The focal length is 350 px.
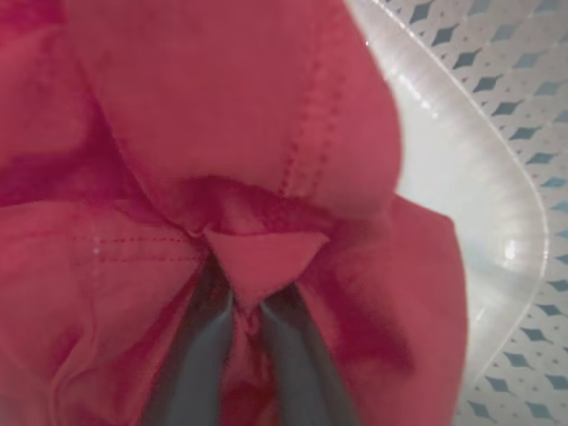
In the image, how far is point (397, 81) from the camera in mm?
144

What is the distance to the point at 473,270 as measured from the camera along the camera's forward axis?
14.8cm

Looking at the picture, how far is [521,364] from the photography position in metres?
0.119

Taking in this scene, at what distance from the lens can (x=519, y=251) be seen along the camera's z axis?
13.9 centimetres

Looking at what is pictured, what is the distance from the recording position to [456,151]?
0.146 m

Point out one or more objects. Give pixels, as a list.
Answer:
- red clothing (197, 120)

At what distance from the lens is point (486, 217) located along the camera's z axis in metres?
0.148

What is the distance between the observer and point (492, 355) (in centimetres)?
12.8

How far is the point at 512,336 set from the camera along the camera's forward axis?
127 mm
